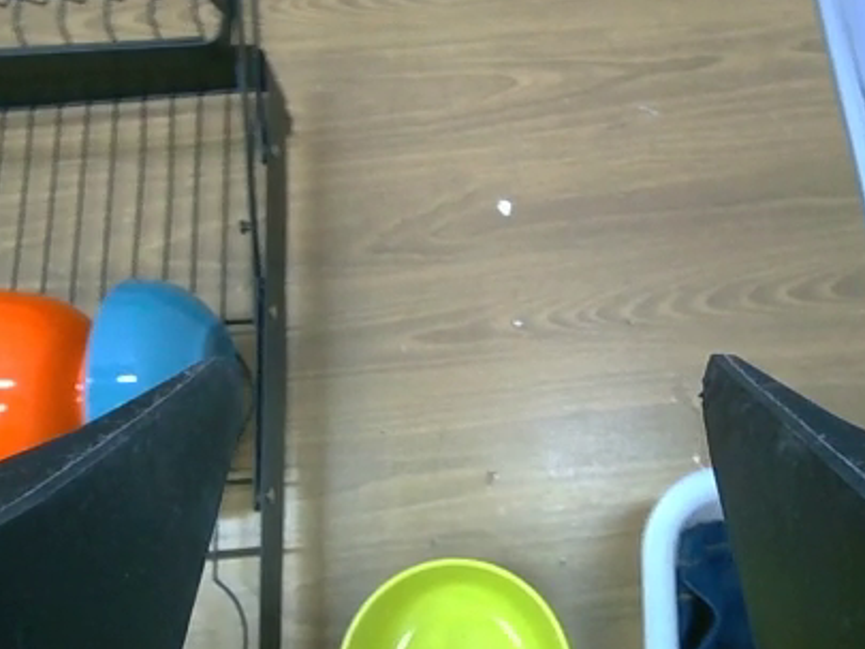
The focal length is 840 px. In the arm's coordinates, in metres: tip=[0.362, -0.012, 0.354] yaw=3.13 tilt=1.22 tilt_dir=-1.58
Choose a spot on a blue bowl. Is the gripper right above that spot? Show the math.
Blue bowl: at (150, 327)
Going straight down, the gripper lands at: (497, 511)
Error right in the image: about -0.158 m
Error up in the image: about 0.075 m
Image right, in the arm's axes = (cos(yaw), sin(yaw)) = (cos(3.13), sin(3.13)) = (-1.000, 0.012)
Image up, in the arm's axes = (-sin(yaw), cos(yaw)) = (-0.012, -1.000)
Move = error right * image right + error up * image up = -0.158 * (-1.000, 0.012) + 0.075 * (-0.012, -1.000) = (0.157, -0.077) m
Goal = tip + move = (0.362, -0.012) + (0.157, -0.077) = (0.519, -0.089) m
Distance to move = sqrt(0.157^2 + (-0.077)^2) = 0.175 m
Lined up (within 0.02 m)? 0.175 >= 0.02, so no
